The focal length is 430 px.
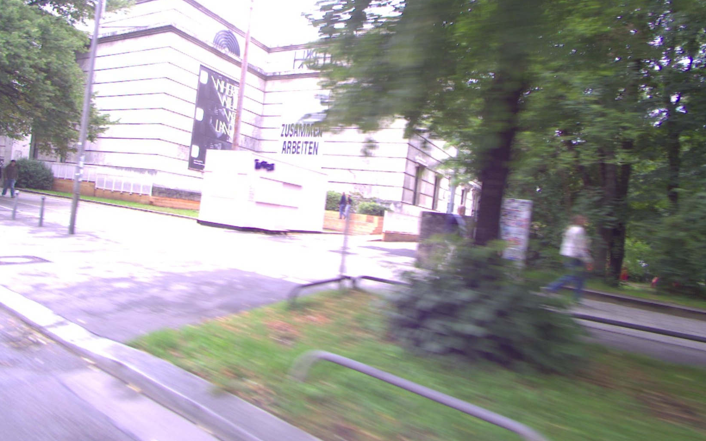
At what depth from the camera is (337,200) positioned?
2887 cm

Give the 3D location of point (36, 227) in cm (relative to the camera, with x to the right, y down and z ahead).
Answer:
(-834, 19, 1101)

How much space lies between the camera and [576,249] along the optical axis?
8.62 metres

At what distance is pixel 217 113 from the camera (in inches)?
1375

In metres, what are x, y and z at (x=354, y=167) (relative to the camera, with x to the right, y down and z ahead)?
(0.11, -4.14, 34.74)

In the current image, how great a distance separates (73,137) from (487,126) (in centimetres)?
2100

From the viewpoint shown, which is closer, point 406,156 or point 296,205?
point 296,205

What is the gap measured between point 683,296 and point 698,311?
1640 millimetres

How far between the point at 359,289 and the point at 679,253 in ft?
27.3

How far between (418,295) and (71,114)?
24704 millimetres

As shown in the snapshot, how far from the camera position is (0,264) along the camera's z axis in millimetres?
6564

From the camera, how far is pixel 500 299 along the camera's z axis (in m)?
4.09

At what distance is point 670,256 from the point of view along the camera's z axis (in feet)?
34.0

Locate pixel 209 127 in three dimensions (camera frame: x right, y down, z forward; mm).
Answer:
(-11721, -7270, 34429)

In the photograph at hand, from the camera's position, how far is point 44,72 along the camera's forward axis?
15.8m

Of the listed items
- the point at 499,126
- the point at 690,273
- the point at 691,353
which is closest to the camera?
the point at 499,126

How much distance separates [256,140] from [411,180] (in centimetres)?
1529

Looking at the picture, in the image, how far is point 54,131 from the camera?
18584mm

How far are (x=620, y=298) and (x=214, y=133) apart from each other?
3199 centimetres

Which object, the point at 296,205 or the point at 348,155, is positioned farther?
the point at 348,155

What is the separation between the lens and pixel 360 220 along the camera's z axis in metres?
25.2

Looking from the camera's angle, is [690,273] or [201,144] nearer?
[690,273]

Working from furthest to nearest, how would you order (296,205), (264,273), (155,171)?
(155,171), (296,205), (264,273)
